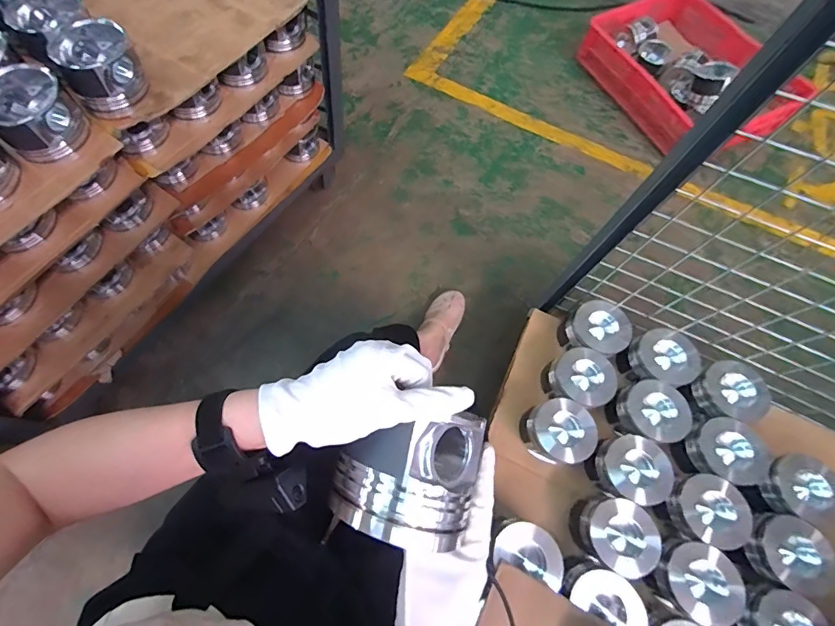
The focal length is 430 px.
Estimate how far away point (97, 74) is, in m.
0.648
